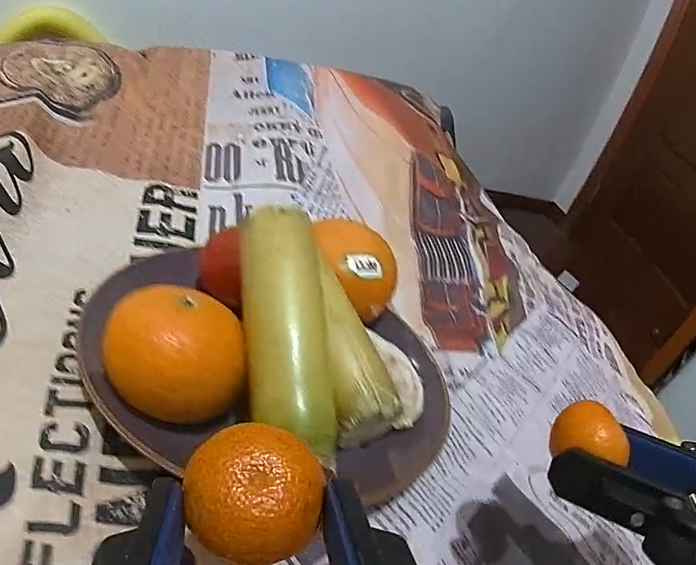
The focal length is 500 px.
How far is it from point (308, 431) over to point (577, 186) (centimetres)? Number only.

228

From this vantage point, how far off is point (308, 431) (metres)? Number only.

0.18

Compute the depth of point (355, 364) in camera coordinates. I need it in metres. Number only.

0.22

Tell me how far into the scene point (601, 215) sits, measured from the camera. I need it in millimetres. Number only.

2011

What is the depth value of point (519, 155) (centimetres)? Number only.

194

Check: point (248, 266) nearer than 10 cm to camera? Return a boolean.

false

